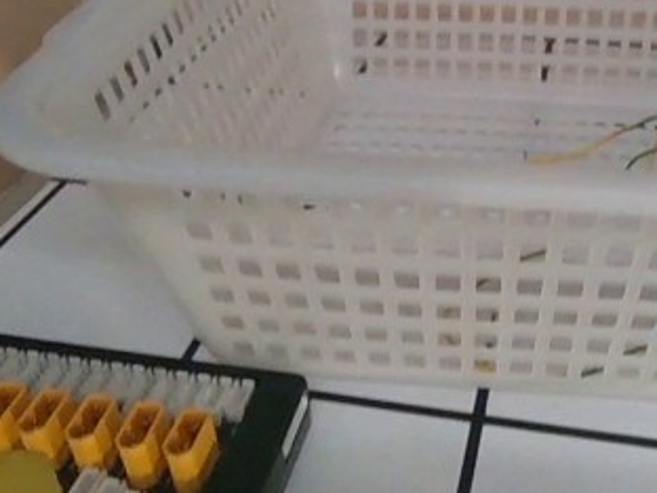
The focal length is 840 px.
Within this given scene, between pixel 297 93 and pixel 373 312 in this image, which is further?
pixel 297 93

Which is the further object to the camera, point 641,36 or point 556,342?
point 641,36

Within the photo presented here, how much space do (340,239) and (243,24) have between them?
170mm

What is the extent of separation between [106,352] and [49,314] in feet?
0.164

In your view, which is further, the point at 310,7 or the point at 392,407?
the point at 310,7

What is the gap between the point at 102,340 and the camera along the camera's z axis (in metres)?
0.298

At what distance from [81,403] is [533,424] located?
5.14 inches

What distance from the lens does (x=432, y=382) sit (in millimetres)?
263

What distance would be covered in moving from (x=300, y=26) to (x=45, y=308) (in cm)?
17.3

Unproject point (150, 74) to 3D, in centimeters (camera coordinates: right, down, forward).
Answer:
(-5.5, -5.4, 27.1)

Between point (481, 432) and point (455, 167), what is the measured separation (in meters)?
0.107

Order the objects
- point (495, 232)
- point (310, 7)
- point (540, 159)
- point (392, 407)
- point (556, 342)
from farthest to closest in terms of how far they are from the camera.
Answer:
point (310, 7) > point (540, 159) > point (392, 407) > point (556, 342) > point (495, 232)

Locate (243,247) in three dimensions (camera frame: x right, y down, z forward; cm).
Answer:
(-2.1, 0.0, 21.4)

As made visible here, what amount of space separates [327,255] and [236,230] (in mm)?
23

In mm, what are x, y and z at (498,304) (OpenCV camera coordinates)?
(45, 15, 217)

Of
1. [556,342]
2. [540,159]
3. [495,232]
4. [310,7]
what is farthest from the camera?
[310,7]

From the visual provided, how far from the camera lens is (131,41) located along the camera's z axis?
0.264 meters

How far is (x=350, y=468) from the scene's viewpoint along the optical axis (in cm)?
24.7

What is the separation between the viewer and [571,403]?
257 millimetres

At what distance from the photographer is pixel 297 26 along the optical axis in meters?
0.394

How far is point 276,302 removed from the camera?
0.781 feet

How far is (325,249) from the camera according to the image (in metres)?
0.209

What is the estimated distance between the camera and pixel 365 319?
0.235 meters
